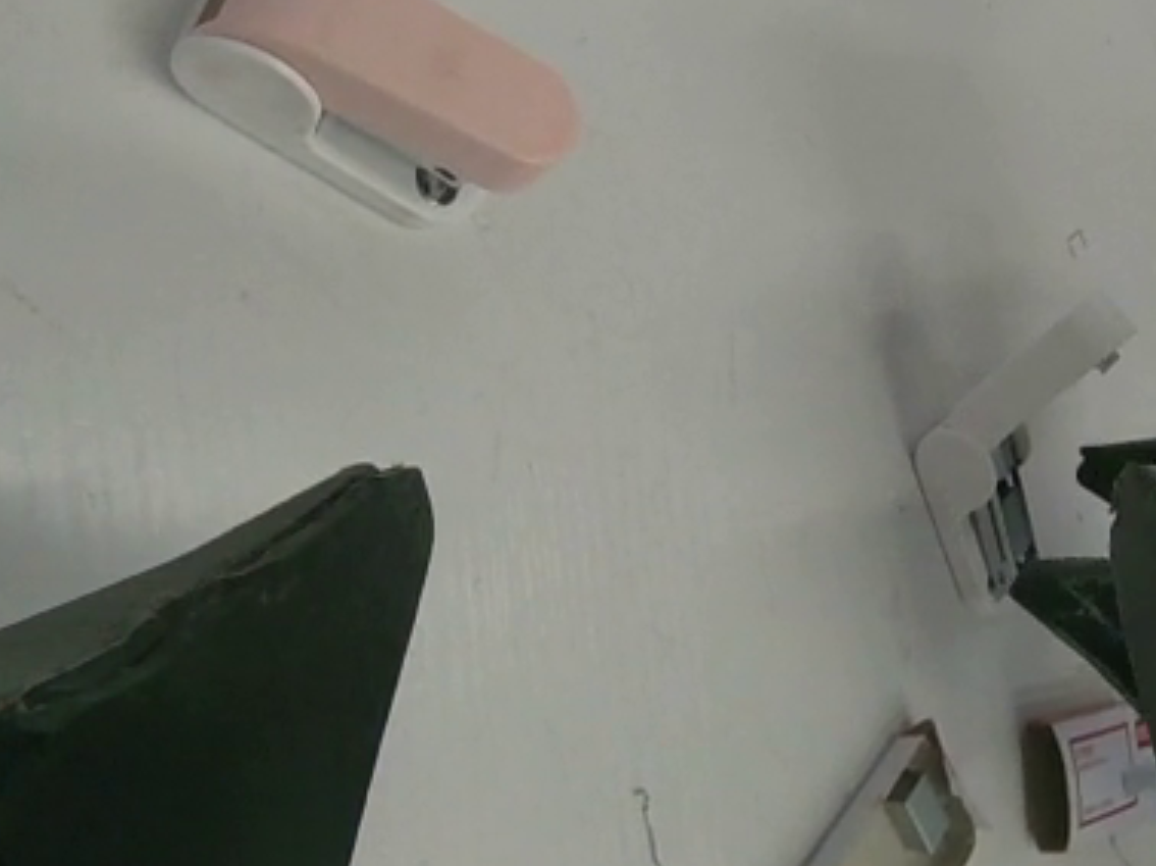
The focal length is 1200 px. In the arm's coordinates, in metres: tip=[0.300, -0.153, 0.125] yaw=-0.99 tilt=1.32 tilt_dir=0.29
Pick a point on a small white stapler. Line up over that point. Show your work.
Small white stapler: pixel (974, 454)
Where the gripper would land: (330, 560)
Gap right in the picture: about 0.180 m
Gap up in the picture: about 0.046 m
Picture right, in the arm's axes = (cos(yaw), sin(yaw)) = (cos(-0.99), sin(-0.99)) = (0.549, -0.836)
Picture up, in the arm's axes = (-sin(yaw), cos(yaw)) = (0.836, 0.549)
Move = gap right * picture right + gap up * picture up = 0.180 * (0.549, -0.836) + 0.046 * (0.836, 0.549) = (0.137, -0.125) m
Goal = tip + move = (0.300, -0.153) + (0.137, -0.125) = (0.437, -0.278) m
Distance to move = sqrt(0.137^2 + (-0.125)^2) = 0.185 m
Lined up already (within 0.02 m)? 0.185 >= 0.02, so no
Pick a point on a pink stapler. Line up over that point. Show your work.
Pink stapler: pixel (313, 53)
Where the gripper would land: (330, 560)
Gap right in the picture: about -0.031 m
Gap up in the picture: about 0.077 m
Picture right, in the arm's axes = (cos(yaw), sin(yaw)) = (cos(-0.99), sin(-0.99)) = (0.549, -0.836)
Picture up, in the arm's axes = (-sin(yaw), cos(yaw)) = (0.836, 0.549)
Move = gap right * picture right + gap up * picture up = -0.031 * (0.549, -0.836) + 0.077 * (0.836, 0.549) = (0.047, 0.068) m
Goal = tip + move = (0.300, -0.153) + (0.047, 0.068) = (0.347, -0.085) m
Distance to move = sqrt(0.047^2 + 0.068^2) = 0.083 m
Lined up already (within 0.02 m)? 0.083 >= 0.02, so no
